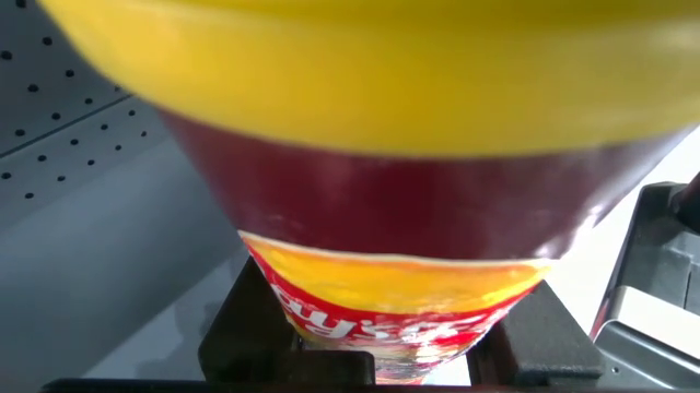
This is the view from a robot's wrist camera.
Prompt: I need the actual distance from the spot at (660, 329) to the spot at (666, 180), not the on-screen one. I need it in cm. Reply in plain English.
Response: The Euclidean distance from the spot at (660, 329) to the spot at (666, 180) measures 23.9 centimeters.

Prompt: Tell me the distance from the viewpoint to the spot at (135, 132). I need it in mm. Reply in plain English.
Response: The z-distance from the camera to the spot at (135, 132) is 321 millimeters.

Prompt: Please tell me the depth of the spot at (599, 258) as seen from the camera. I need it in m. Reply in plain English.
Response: The spot at (599, 258) lies at roughly 0.443 meters from the camera.

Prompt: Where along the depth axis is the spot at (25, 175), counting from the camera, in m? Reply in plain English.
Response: The spot at (25, 175) appears at a camera distance of 0.271 meters.

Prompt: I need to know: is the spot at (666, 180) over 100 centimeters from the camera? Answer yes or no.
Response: No

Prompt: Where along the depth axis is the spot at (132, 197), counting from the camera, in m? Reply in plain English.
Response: Measured from the camera, the spot at (132, 197) is 0.303 meters away.

